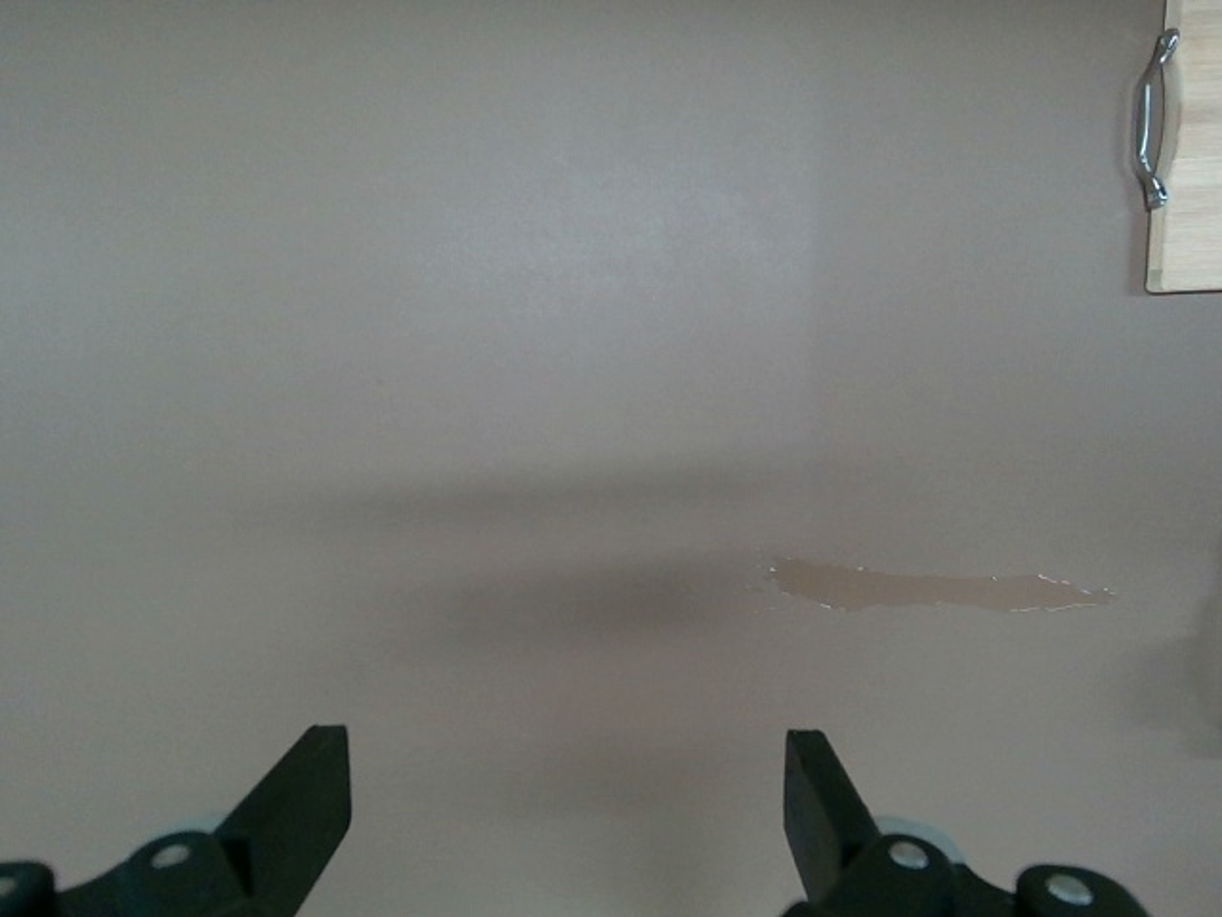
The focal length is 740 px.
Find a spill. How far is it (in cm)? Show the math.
Location: (837, 587)
Opposite edges: (775, 581), (1103, 604)
Size in pixels = sqrt((1103 - 775)**2 + (604 - 581)**2) = 329 px
Actual size ~ 26.9 cm
Distance from the camera = focal length * actual size / size in pixels = 740 * 26.9 / 329 = 60.5 cm
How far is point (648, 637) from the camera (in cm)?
58.2
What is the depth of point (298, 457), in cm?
54.7
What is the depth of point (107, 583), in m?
0.56
